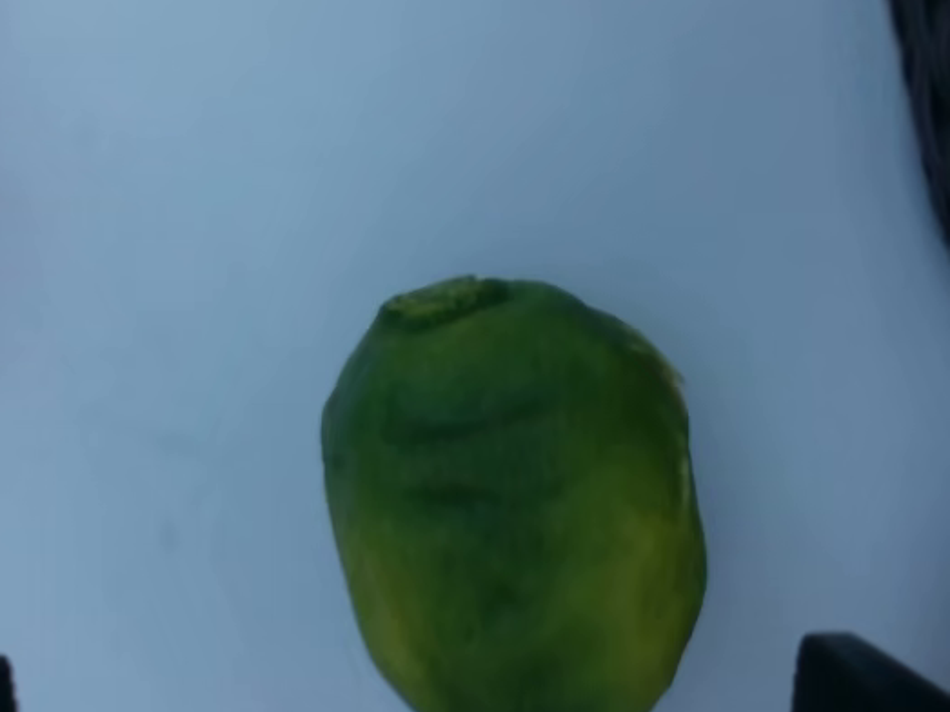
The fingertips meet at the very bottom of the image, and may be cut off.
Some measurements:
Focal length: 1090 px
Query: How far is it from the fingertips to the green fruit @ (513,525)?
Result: 75 millimetres
